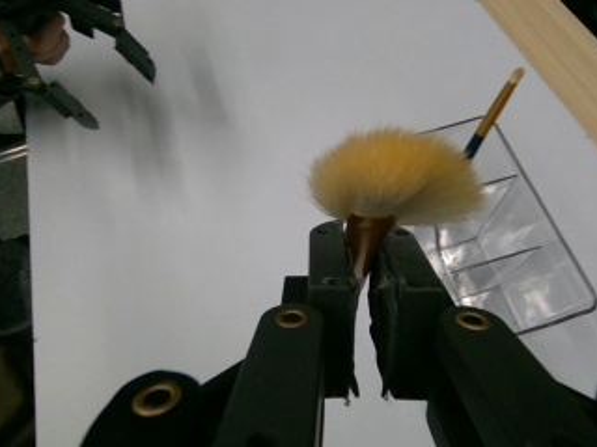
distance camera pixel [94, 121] 333mm
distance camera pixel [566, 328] 288mm
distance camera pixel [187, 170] 392mm
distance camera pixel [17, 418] 413mm
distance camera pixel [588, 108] 390mm
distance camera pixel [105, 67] 464mm
